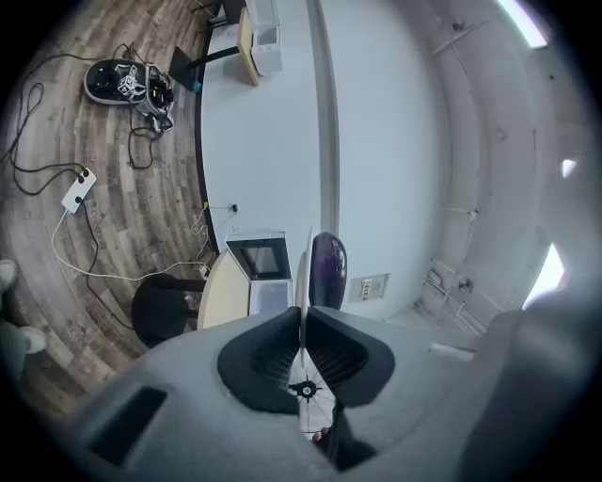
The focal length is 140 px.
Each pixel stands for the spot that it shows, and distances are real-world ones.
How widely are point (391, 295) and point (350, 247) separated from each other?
1172 millimetres

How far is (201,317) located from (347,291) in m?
1.739

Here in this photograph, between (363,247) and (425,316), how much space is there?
1.883 m

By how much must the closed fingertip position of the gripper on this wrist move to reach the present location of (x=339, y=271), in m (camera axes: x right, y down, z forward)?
(0.028, -0.021, 0.023)

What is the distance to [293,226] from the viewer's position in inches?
60.14

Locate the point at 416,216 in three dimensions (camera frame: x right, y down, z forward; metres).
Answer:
(1.367, -0.251, 1.417)

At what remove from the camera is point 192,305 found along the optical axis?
1.058m

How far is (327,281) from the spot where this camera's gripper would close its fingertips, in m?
0.031

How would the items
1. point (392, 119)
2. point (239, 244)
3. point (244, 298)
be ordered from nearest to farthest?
point (239, 244) < point (244, 298) < point (392, 119)

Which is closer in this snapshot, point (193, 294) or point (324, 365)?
point (324, 365)

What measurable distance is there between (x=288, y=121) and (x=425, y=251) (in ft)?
7.639

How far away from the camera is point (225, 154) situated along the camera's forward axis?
1.216 meters

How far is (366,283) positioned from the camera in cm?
175.1

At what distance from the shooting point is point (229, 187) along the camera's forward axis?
52.69 inches

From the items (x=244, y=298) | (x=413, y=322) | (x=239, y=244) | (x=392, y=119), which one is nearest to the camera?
(x=239, y=244)

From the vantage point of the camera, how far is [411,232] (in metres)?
1.491

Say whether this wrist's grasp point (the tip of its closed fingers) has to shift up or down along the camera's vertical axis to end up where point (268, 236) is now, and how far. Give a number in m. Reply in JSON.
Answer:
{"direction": "up", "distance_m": 0.058}

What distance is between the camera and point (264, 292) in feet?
2.597

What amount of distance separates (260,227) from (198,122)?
4.425ft

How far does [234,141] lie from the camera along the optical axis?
117.7 cm

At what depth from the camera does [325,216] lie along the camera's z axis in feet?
4.934

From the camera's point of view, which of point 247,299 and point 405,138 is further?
point 405,138

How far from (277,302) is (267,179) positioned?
113.0 cm

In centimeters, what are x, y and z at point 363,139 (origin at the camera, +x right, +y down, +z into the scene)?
(58.1, -92.0, 111.5)

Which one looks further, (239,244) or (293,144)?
(293,144)

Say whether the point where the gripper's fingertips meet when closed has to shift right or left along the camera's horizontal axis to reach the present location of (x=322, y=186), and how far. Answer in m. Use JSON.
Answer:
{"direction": "right", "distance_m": 0.203}

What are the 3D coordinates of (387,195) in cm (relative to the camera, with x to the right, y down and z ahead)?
(88.7, -44.3, 131.3)
